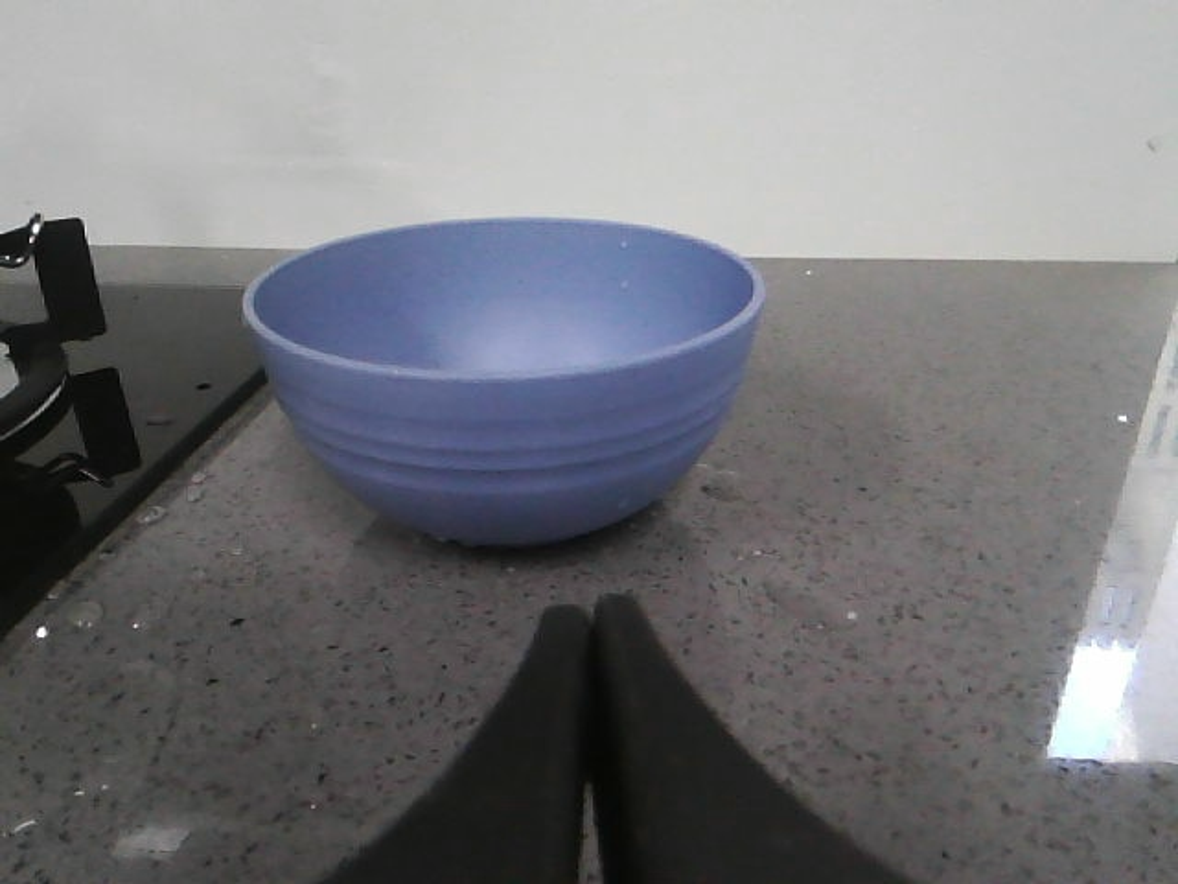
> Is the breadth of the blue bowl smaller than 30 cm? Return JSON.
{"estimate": true}
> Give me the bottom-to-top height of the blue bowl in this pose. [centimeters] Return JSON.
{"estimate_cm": 7.5}
